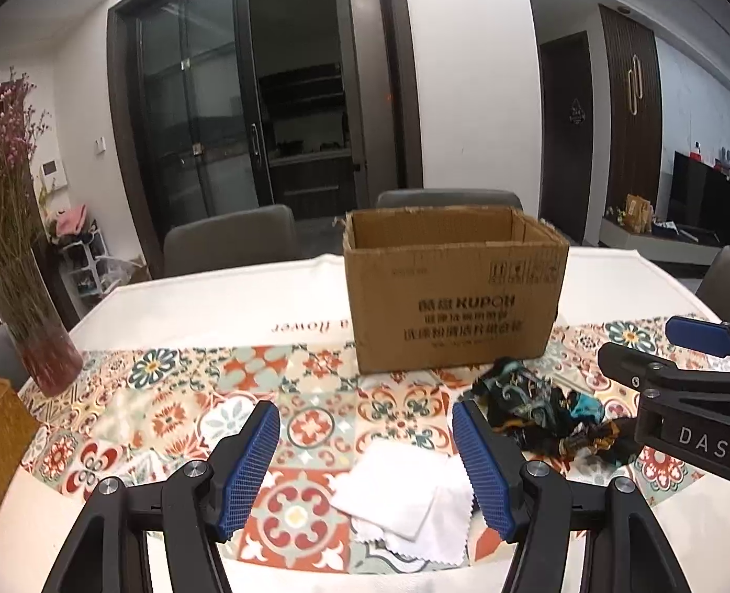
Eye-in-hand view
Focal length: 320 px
Query: The spot at pixel (318,311) is how far from the camera? Use mm. Format: JSON
Result: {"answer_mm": 506}
Query: Which is the more faraway one, the spot at pixel (267,97) or the spot at pixel (506,411)? Format: JSON
Result: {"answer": "spot at pixel (267,97)"}
Query: Estimate the camera's range to the spot at pixel (401,300). Use mm. Format: JSON
Result: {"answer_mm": 315}
Query: how far away is the spot at pixel (558,290) from the camera in this shot
Use mm. Format: JSON
Result: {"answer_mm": 307}
Query: Which of the spot at pixel (453,494) and the spot at pixel (366,186) is at the front, depth-wise? Format: JSON
Result: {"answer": "spot at pixel (453,494)"}
